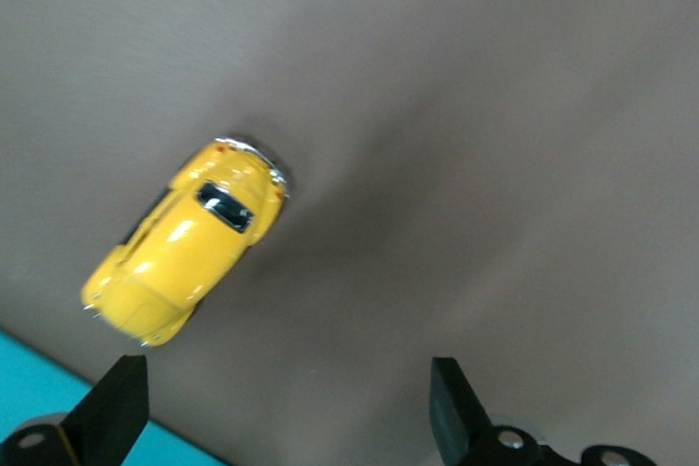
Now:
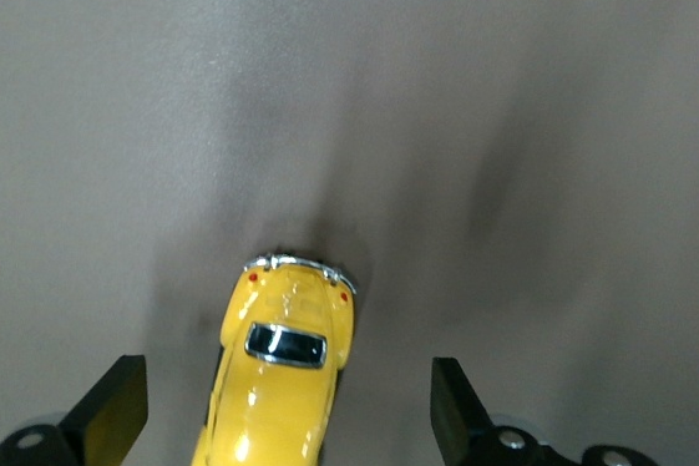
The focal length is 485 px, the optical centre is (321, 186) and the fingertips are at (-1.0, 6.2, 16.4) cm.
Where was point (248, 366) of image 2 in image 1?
[191, 205]
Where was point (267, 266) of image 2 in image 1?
[234, 146]
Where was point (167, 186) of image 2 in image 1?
[191, 56]
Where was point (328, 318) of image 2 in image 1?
[260, 203]
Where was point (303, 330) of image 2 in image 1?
[240, 202]
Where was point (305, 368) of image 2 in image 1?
[230, 227]
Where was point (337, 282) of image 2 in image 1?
[278, 183]
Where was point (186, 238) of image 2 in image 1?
[182, 97]
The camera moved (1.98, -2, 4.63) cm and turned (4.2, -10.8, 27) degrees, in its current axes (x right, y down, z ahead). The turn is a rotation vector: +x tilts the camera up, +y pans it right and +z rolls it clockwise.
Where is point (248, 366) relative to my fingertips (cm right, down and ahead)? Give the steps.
Same point in image 1: (191, 205)
Lens distortion: small
Corrected for the turn = (191, 205) rotated by (-4.2, 10.8, -27) degrees = (312, 274)
Shift in y = 274 - 366 = -92 px
Pixels from centre = 274 - 186 = 88 px
Depth = (focal length × move down - pixels from centre × move ahead) / shift = (485 × (-2) - 88 × 4.63) / (-92) = (-970 - 407.44) / (-92) = -1377.44 / (-92) = 15.0 cm
Right of the camera = (x - centre x) × depth / focal length = (248 - 321) × 15.0 / 485 = -2.3 cm
Down from the camera = (y - centre y) × depth / focal length = (366 - 186) × 15.0 / 485 = 5.6 cm
From the fingertips = (right, down, depth) - fingertips = (-2.3, 5.6, 15.0) - (-1.0, 6.2, 16.4) = (-1.3, -0.6, -1.4) cm
Between the fingers? yes
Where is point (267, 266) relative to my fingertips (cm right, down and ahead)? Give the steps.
Same point in image 1: (234, 146)
Lens distortion: small
Corrected for the turn = (234, 146) rotated by (-4.2, 10.8, -27) degrees = (323, 203)
Shift in y = 203 - 266 = -63 px
Pixels from centre = 203 - 186 = 17 px
Depth = (focal length × move down - pixels from centre × move ahead) / shift = (485 × (-2) - 17 × 4.63) / (-63) = (-970 - 78.71) / (-63) = -1048.71 / (-63) = 16.6 cm
Right of the camera = (x - centre x) × depth / focal length = (267 - 321) × 16.6 / 485 = -1.8 cm
Down from the camera = (y - centre y) × depth / focal length = (266 - 186) × 16.6 / 485 = 2.7 cm
From the fingertips = (right, down, depth) - fingertips = (-1.8, 2.7, 16.6) - (-1.0, 6.2, 16.4) = (-0.8, -3.5, 0.2) cm
Between the fingers? no
